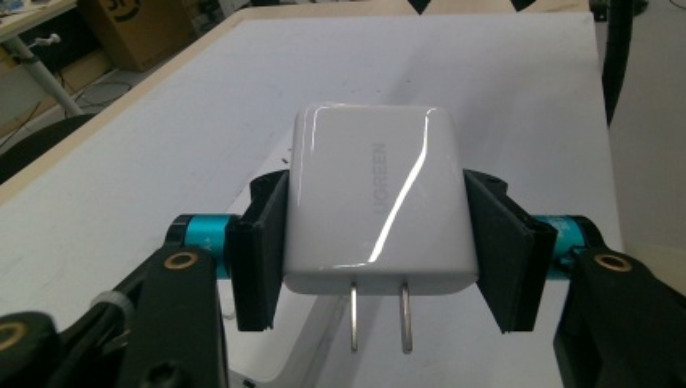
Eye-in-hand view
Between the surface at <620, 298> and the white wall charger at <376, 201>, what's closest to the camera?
the surface at <620, 298>
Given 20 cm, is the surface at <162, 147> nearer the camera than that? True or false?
false
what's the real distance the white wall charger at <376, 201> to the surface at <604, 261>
5.2 cm
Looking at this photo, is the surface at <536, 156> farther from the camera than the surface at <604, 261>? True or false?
true
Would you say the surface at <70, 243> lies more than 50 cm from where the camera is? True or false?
false
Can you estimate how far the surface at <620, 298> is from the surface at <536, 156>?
23.0 cm
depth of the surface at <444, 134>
11.1 cm
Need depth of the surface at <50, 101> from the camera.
213.3 cm
